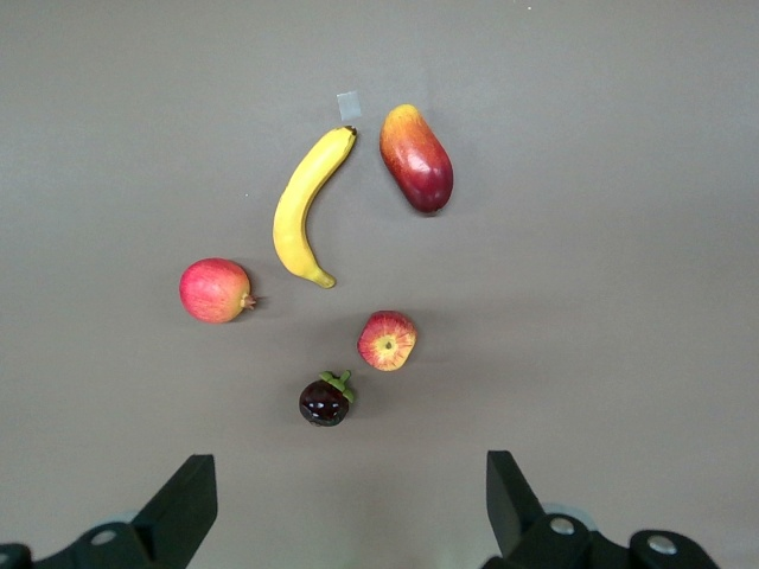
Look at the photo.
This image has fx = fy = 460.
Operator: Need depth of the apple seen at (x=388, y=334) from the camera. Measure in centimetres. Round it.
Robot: 53
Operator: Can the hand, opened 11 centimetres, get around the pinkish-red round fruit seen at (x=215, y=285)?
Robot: Yes.
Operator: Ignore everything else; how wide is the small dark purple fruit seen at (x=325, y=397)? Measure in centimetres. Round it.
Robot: 7
